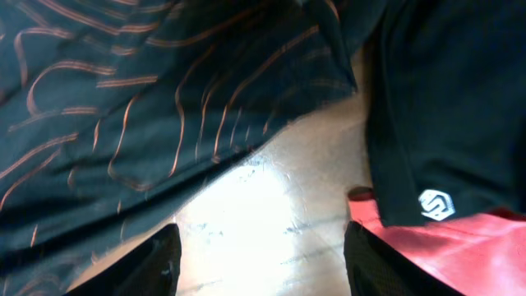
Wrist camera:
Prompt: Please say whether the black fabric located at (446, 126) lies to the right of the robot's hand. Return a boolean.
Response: True

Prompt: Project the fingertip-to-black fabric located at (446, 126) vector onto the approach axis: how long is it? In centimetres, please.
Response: Roughly 5.1 cm.

